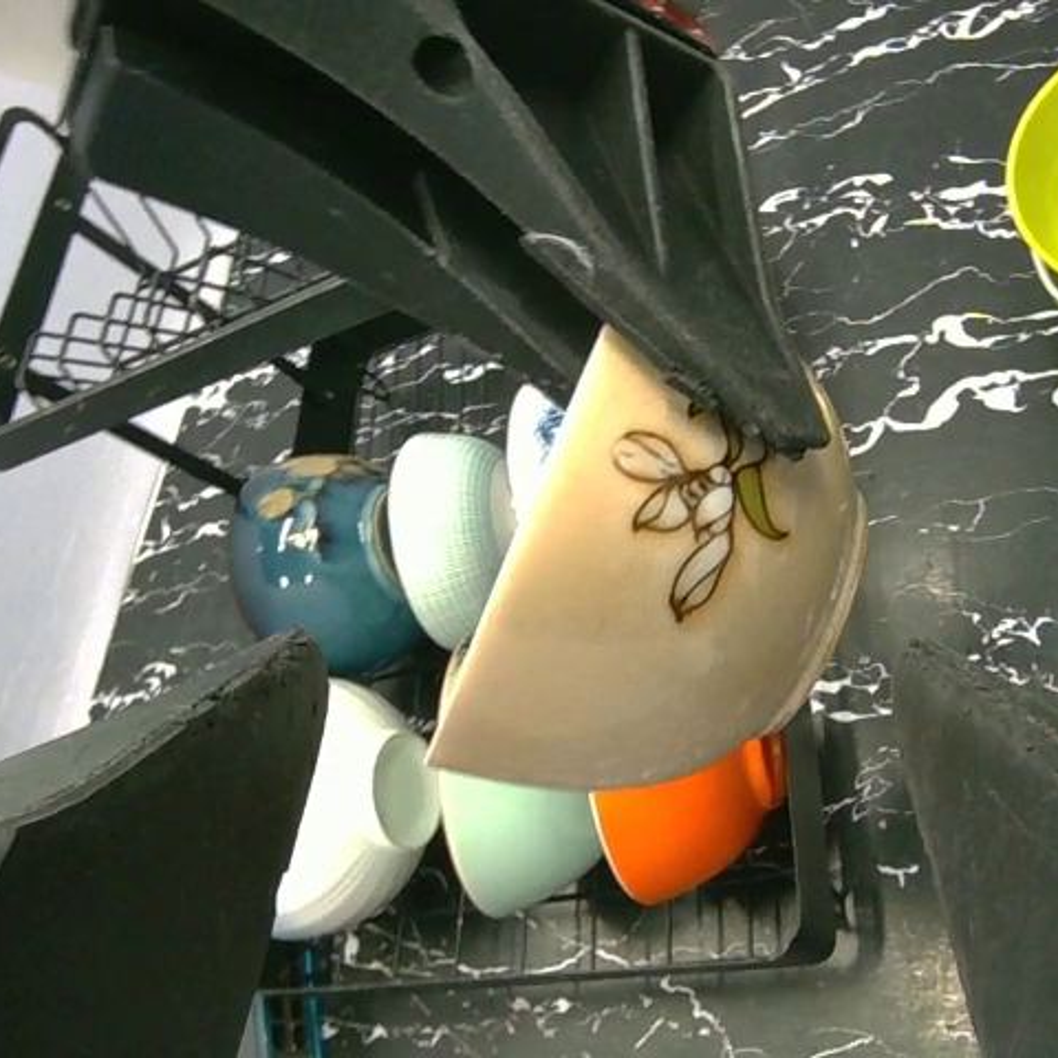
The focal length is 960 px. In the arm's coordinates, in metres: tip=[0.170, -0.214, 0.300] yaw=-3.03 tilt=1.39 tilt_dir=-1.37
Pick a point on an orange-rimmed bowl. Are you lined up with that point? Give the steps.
Orange-rimmed bowl: pixel (682, 825)
Spot straight below the gripper: (623, 663)
Offset right in the image: about -0.070 m, ignoring height (the point only appears right of the landing spot because of the viewpoint)
Offset up in the image: about 0.016 m, ignoring height (the point only appears below the landing spot because of the viewpoint)
Image right, in the arm's axes = (cos(yaw), sin(yaw)) = (cos(-3.03), sin(-3.03)) = (-0.994, -0.111)
Image up, in the arm's axes = (-sin(yaw), cos(yaw)) = (0.111, -0.994)
Move = offset right * image right + offset up * image up = -0.070 * (-0.994, -0.111) + 0.016 * (0.111, -0.994) = (0.071, -0.008) m
Target = tip + move = (0.170, -0.214) + (0.071, -0.008) = (0.241, -0.222) m
Length of the move = sqrt(0.071^2 + (-0.008)^2) = 0.071 m
Lined up (within 0.02 m)? 0.071 >= 0.02, so no
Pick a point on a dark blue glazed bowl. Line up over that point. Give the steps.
Dark blue glazed bowl: pixel (311, 567)
Spot straight below the gripper: (623, 663)
Offset right in the image: about -0.248 m
Offset up in the image: about 0.148 m
Image right, in the arm's axes = (cos(yaw), sin(yaw)) = (cos(-3.03), sin(-3.03)) = (-0.994, -0.111)
Image up, in the arm's axes = (-sin(yaw), cos(yaw)) = (0.111, -0.994)
Move = offset right * image right + offset up * image up = -0.248 * (-0.994, -0.111) + 0.148 * (0.111, -0.994) = (0.263, -0.120) m
Target = tip + move = (0.170, -0.214) + (0.263, -0.120) = (0.433, -0.334) m
Length of the move = sqrt(0.263^2 + (-0.120)^2) = 0.289 m
Lined up already (within 0.02 m)? 0.289 >= 0.02, so no
